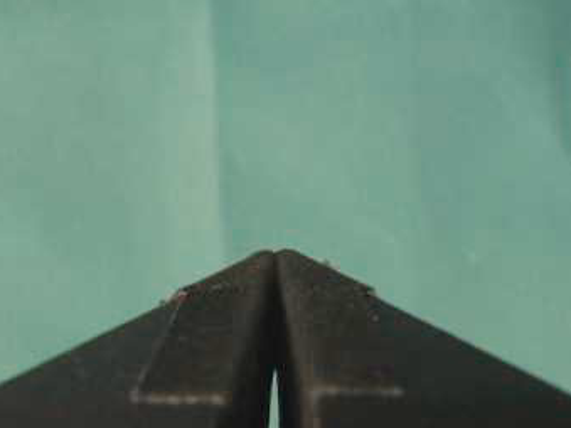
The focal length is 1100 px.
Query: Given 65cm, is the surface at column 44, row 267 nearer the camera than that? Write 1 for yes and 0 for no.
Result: 1
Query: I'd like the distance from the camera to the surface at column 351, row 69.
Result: 33.3cm.
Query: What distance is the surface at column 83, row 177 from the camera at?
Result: 32.1cm.
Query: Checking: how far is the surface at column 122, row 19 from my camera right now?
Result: 31.5cm.
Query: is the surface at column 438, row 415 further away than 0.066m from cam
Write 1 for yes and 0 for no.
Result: 1
